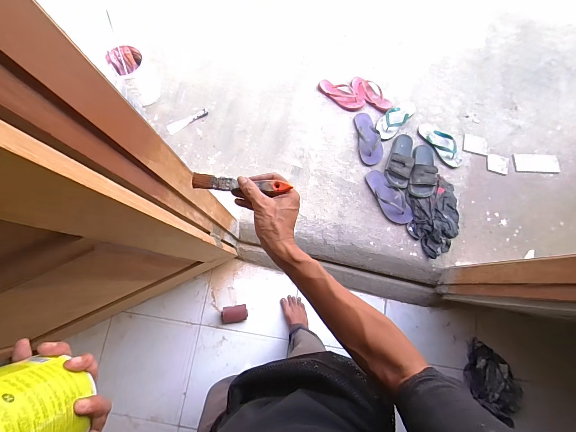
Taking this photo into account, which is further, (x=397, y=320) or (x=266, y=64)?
(x=266, y=64)

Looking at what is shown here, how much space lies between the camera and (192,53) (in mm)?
1400

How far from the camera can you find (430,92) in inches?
55.53

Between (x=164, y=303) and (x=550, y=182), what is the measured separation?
1.689 metres

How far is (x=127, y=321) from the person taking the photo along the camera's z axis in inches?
49.44

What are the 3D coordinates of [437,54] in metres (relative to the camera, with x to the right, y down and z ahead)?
(0.765, -0.824, 1.491)

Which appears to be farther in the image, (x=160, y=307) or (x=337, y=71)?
(x=337, y=71)

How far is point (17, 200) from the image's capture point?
0.327 m

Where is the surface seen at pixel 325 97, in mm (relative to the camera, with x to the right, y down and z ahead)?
(177, -561, 1379)

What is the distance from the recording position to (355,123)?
1.331 m

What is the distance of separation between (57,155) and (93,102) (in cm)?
8.1

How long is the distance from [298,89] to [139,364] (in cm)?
140.5

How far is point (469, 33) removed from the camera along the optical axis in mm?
1597

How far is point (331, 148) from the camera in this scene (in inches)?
51.40

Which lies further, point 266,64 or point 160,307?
point 266,64

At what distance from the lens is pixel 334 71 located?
1.454 meters

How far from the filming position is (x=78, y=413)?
268mm

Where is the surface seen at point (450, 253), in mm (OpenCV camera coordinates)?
(654, 150, 1174)

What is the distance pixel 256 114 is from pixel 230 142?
181 mm

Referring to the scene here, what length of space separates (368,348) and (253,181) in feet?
0.962

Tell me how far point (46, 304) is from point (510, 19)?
225.4 centimetres
